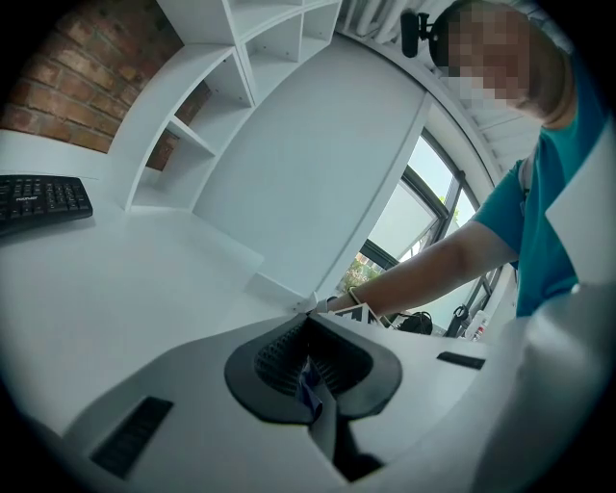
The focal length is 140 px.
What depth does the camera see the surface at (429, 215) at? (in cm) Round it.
Approx. 137 centimetres
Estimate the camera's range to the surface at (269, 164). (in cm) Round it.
Approx. 79 centimetres
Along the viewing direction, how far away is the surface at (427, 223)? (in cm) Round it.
Approx. 140 centimetres
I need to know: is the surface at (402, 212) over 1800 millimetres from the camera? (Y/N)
N
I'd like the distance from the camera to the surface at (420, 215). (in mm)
Approx. 1365 millimetres
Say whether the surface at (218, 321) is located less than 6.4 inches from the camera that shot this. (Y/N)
N
